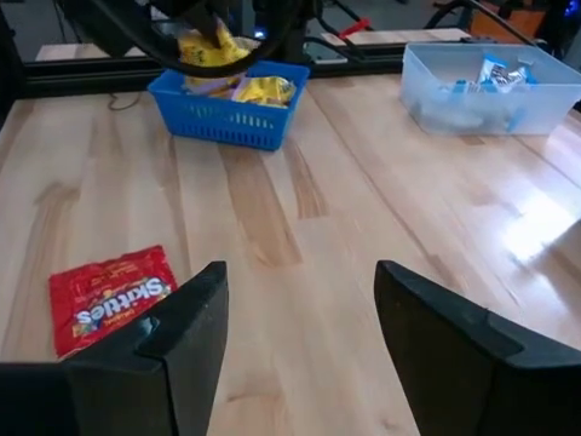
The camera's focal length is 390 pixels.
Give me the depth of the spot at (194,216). It's roughly 34.2 cm from the lens.
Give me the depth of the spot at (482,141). It's roughly 47.0 cm from the lens.
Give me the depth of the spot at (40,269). It's roughly 28.7 cm from the lens.
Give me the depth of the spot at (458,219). It's roughly 36.3 cm from the lens.
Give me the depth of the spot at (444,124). It's roughly 46.7 cm from the lens.
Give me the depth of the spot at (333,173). It's roughly 40.2 cm from the lens.
